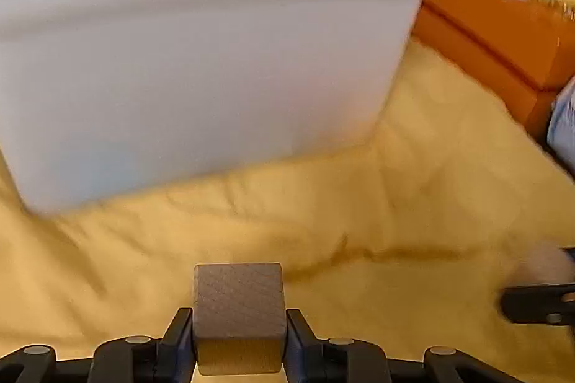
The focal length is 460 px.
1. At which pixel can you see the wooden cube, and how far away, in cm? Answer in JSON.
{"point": [236, 316], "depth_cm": 13}
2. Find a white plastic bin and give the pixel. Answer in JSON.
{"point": [176, 48]}
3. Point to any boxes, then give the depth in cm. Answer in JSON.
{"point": [506, 48], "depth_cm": 34}
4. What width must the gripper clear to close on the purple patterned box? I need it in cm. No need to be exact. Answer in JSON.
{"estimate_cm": null}
